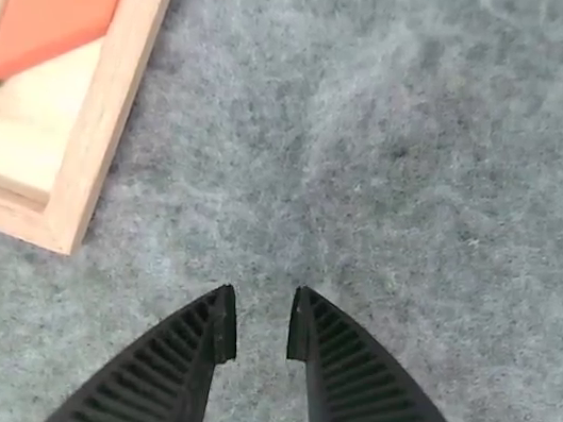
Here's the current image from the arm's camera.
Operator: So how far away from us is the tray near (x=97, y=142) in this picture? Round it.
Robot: I'd say 5 in.
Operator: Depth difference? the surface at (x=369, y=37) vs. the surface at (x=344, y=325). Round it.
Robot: Estimated 1 in.
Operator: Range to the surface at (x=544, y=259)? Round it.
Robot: About 6 in from the camera.
